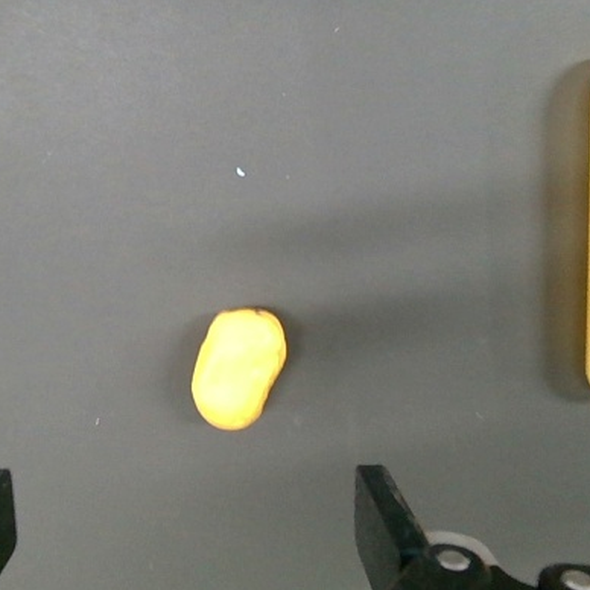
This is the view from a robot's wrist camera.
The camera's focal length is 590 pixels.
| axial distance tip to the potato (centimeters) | 25.8 |
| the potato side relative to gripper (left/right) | right |
